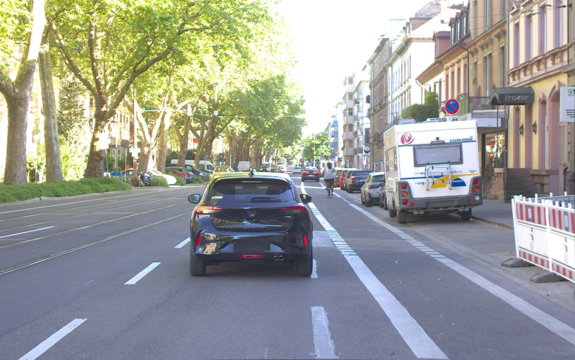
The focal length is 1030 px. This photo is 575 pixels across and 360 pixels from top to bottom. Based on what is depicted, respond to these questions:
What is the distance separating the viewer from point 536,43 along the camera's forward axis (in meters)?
41.8

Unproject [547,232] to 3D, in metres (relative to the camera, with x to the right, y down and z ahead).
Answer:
(3.76, 0.79, 14.76)

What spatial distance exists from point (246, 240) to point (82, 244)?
734cm

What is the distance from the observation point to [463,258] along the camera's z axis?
18254 mm

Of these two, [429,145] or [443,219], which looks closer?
[429,145]

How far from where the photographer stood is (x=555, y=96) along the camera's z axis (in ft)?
127

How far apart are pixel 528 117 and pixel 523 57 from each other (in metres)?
2.65

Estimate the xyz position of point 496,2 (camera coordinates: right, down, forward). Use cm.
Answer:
(1061, -867, 5162)

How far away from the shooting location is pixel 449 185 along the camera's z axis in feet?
91.5

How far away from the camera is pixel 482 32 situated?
54.8 metres

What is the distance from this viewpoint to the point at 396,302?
462 inches

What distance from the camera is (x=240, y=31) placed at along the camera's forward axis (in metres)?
58.0

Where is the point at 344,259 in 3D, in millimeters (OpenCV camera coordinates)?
(992, 1384, 17166)

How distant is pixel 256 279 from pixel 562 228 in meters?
4.16

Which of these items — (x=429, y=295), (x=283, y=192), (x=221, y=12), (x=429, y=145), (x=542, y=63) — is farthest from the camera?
(x=221, y=12)

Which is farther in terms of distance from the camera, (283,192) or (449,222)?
(449,222)

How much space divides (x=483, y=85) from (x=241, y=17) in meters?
13.6

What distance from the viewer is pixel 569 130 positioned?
3763cm

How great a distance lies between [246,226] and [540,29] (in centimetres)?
3115

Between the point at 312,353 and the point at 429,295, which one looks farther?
the point at 429,295

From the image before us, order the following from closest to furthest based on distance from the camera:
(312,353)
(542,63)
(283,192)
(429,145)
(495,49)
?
(312,353)
(283,192)
(429,145)
(542,63)
(495,49)

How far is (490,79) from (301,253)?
41.1 m

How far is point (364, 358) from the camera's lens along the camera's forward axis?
27.1 ft
